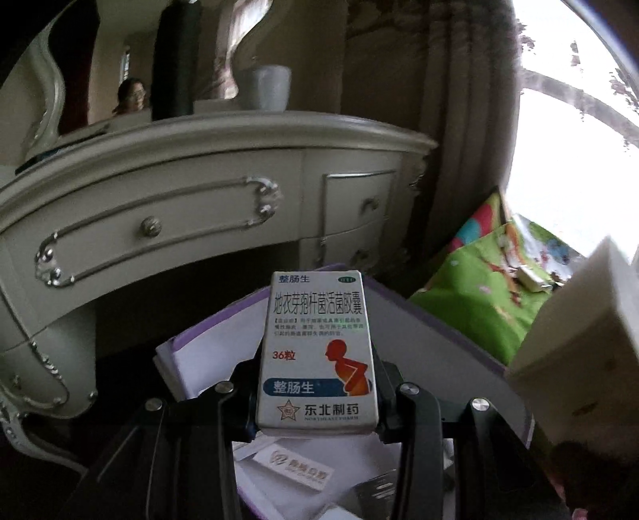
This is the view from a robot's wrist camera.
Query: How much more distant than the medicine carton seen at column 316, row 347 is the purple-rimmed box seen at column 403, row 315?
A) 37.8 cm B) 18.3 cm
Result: B
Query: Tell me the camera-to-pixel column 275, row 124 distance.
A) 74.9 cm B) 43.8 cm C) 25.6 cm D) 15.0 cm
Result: C
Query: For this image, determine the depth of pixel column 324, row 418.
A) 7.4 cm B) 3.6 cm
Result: A
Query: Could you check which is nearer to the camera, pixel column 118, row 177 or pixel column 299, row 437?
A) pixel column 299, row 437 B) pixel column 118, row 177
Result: A
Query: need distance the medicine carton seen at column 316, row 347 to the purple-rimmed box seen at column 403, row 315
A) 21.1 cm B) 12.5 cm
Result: A
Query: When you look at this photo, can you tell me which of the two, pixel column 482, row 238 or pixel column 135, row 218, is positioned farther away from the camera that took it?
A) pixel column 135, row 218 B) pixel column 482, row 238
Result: B
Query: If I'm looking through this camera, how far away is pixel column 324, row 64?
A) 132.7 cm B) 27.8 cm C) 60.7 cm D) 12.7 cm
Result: C
